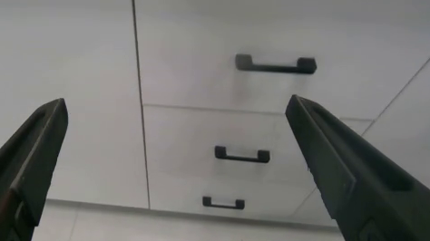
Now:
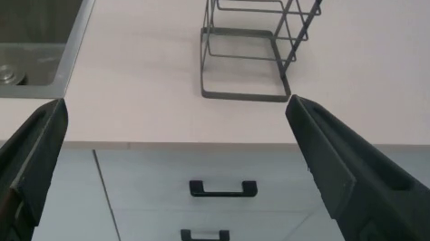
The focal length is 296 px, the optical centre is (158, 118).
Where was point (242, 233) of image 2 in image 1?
[287, 149]
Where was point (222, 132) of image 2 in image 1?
out of view
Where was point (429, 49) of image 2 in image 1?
out of view
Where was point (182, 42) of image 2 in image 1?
out of view
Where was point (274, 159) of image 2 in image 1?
out of view
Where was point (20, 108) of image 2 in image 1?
out of view
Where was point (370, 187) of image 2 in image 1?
on the gripper
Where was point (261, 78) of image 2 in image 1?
out of view
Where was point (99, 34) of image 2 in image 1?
out of view
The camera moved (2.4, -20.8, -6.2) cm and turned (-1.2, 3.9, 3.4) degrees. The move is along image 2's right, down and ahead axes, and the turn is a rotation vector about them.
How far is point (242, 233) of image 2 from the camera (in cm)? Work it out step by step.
Same point in image 1: (287, 149)
Lens distortion: small
With the camera's turn undone = (287, 149) rotated by (1.2, -3.9, -3.4) degrees = (265, 135)
Disparity in y = 135 - 233 = -98 px
Pixels from centre = 135 - 118 = 17 px
Depth = (focal length * move down - pixels from centre * move ahead) / disparity = (296 * (-20.8) - 17 * (-6.2)) / (-98) = (-6156.8 - (-105.4)) / (-98) = -6051.4 / (-98) = 61.7 cm
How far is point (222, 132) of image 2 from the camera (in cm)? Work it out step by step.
Same point in image 1: out of view, so can't triangulate
Estimated depth: about 36.7 cm
